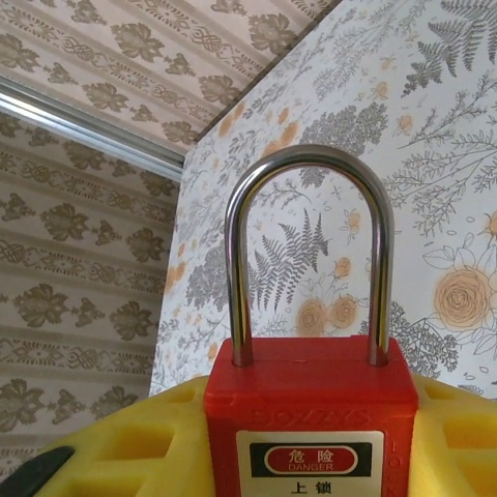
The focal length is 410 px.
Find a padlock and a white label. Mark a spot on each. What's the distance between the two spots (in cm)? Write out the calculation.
Padlock: pixel (312, 414), depth ~ 7.2 cm
White label: pixel (282, 463), depth ~ 7.6 cm
Gap in the image plane ~ 1.2 cm
Depth gap = 7.6 - 7.2 = 0.4 cm
Straight-line distance = sqrt(gap in the image plane**2 + depth gap**2) = sqrt(1.2**2 + 0.4**2) = 1.3 cm
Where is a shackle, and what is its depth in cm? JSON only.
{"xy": [297, 155], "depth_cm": 7.0}
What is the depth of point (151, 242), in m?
0.755
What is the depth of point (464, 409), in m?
0.075
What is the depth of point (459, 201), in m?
0.286
